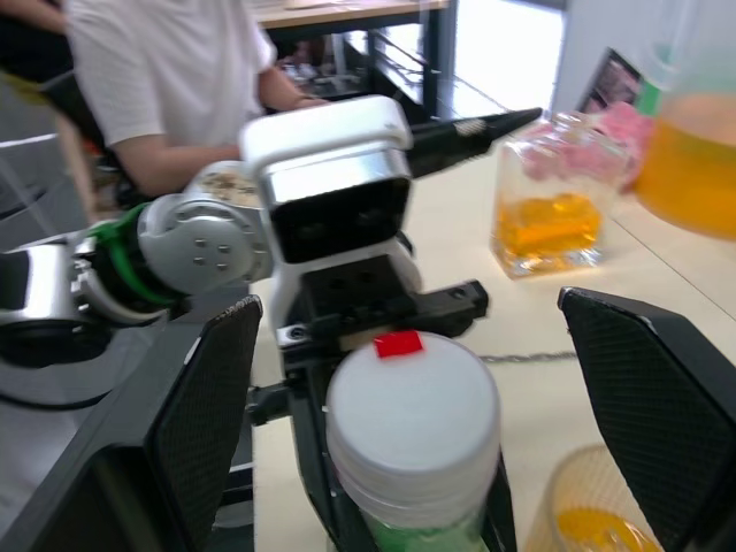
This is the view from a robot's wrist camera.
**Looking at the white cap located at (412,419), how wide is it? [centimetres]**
Approximately 3.3 centimetres.

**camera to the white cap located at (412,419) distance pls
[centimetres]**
Approximately 8.5 centimetres.

